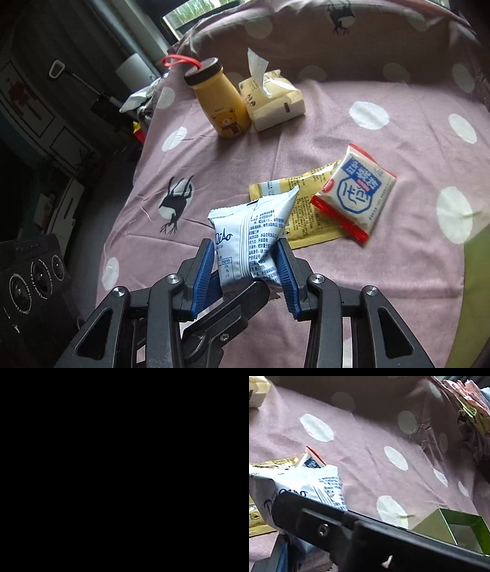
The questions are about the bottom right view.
From the open green box at pixel x=460, y=532 to pixel x=423, y=443 it is 304 mm.
By my estimate, the open green box at pixel x=460, y=532 is 438 mm from the camera.
The z-distance from the camera to pixel x=423, y=443 is 655 mm.
The distance from the camera to pixel x=303, y=510 is 85 mm.
From pixel x=299, y=543 to pixel x=317, y=535 it is 24 mm.
The distance separating pixel x=271, y=423 and pixel x=271, y=441 is roughly 40 mm.
In this image, the depth of pixel x=317, y=535 is roughly 77 mm.
From where the picture was taken, pixel x=299, y=543 is about 94 mm away.
